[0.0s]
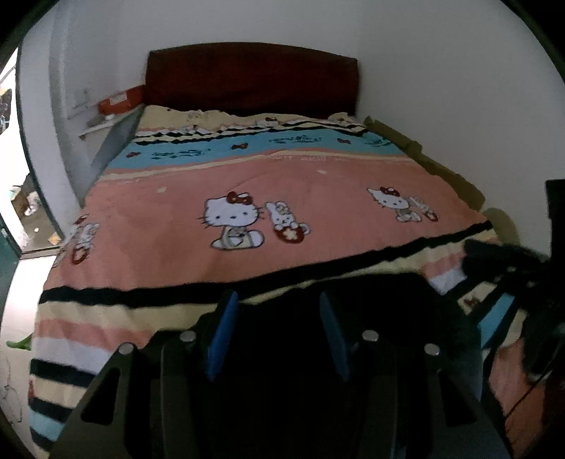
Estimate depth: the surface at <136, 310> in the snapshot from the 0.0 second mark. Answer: ~28.5 centimetres
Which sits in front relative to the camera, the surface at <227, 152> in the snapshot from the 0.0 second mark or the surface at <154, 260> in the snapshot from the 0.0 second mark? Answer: The surface at <154, 260> in the snapshot from the 0.0 second mark
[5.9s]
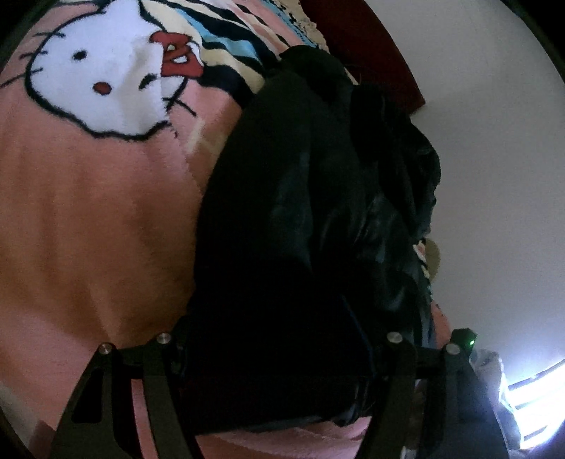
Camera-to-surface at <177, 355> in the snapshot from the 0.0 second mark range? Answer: ~6.3 centimetres
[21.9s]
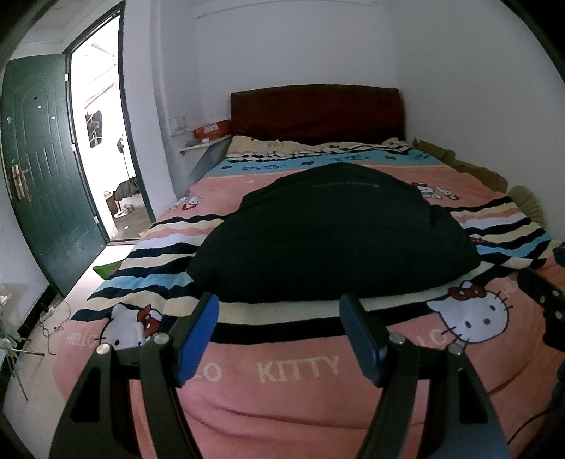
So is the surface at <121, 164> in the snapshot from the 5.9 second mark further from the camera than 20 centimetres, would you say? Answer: No
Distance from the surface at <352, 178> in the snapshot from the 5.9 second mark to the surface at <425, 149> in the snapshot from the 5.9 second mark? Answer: ~23.0 centimetres
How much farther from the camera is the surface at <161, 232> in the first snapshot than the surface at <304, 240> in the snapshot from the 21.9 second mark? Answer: 13.4 centimetres
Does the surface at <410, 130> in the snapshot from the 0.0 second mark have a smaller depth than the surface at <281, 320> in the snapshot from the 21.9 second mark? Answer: No
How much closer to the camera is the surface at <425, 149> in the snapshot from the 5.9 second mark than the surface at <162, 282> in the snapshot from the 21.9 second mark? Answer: 13.7 centimetres
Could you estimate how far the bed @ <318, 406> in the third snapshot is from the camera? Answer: ~17.4 centimetres
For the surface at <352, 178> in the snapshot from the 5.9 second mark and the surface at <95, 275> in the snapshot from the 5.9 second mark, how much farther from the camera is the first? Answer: ~9.0 centimetres
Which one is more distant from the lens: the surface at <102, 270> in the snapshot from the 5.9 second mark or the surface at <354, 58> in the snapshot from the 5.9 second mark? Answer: The surface at <354, 58> in the snapshot from the 5.9 second mark
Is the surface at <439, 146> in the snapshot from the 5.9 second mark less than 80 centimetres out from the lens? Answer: No
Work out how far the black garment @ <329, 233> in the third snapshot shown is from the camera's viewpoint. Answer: ~30.3 centimetres
